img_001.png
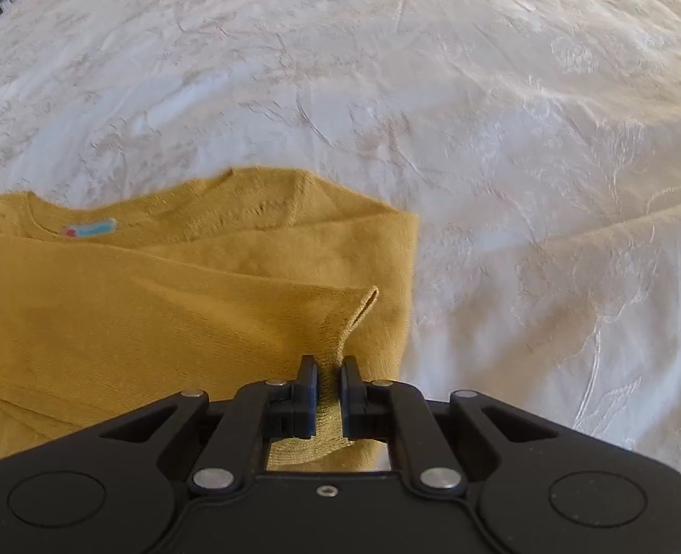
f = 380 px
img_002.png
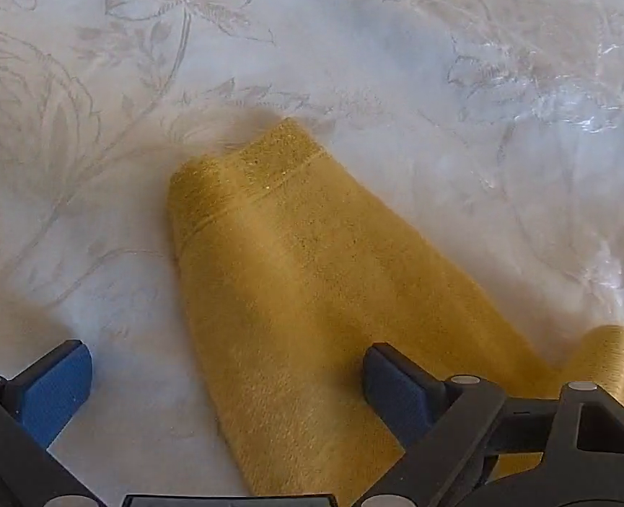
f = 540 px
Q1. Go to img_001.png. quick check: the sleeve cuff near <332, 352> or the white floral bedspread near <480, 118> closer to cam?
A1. sleeve cuff

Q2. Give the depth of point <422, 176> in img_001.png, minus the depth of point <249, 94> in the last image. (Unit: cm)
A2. 3.5

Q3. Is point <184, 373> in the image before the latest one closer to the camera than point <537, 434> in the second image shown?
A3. No.

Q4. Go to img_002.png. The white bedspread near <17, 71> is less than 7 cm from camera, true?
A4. No.

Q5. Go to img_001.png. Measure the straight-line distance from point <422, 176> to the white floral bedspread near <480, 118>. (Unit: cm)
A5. 6.6

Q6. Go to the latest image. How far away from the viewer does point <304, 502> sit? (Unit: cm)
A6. 6.5

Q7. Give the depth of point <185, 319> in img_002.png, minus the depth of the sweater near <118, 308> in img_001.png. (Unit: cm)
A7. -3.3

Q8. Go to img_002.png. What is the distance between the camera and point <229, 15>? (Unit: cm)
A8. 19.1

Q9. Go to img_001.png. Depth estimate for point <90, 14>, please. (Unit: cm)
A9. 41.8

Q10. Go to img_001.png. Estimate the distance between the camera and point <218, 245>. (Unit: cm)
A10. 19.8

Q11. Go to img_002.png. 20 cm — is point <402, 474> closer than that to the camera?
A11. Yes.

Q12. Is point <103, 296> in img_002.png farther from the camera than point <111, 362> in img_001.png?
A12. No.

